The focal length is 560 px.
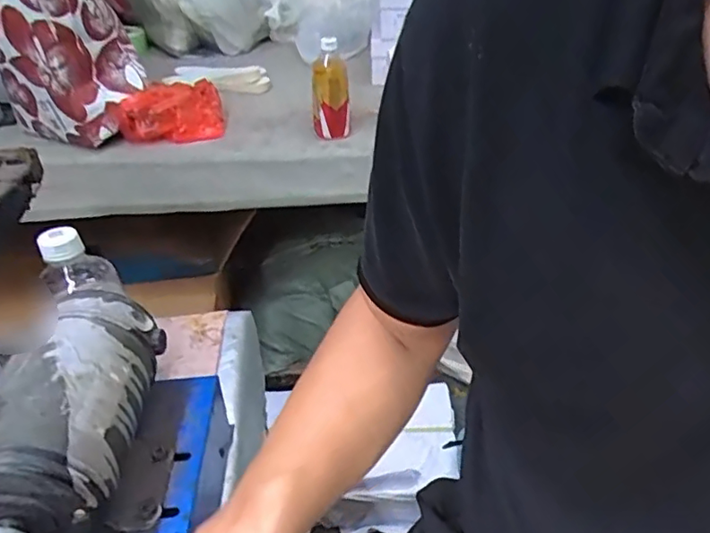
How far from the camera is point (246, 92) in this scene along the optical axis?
127.8cm

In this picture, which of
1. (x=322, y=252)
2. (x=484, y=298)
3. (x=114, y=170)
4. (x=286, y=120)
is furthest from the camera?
(x=322, y=252)

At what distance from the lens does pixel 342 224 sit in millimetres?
1569

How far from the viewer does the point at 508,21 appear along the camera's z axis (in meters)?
0.23

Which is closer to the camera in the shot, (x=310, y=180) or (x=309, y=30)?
(x=310, y=180)

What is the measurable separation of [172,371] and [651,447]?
0.49 meters

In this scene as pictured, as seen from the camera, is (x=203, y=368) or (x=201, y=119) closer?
(x=203, y=368)

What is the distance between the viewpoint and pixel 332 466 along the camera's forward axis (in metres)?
0.38

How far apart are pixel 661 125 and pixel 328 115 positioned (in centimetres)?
95.4

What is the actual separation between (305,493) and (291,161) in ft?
2.71

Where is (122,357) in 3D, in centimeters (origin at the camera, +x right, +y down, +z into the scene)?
(-15.5, 6.1, 38.8)

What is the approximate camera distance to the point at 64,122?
3.467ft

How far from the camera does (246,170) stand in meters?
1.07

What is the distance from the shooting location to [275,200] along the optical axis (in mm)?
1117

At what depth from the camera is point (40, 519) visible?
316 mm

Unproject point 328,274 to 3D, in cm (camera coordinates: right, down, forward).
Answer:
(-6.8, 2.0, 148.7)

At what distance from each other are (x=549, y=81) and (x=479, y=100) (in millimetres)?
31

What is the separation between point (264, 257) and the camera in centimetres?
161.1

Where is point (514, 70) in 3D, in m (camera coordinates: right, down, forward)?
(0.068, -0.083, 0.235)

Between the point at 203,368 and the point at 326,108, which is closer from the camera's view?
the point at 203,368

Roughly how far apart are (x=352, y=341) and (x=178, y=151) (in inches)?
30.34

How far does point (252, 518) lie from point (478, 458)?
157 mm

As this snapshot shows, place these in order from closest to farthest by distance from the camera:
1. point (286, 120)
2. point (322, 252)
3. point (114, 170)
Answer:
point (114, 170)
point (286, 120)
point (322, 252)
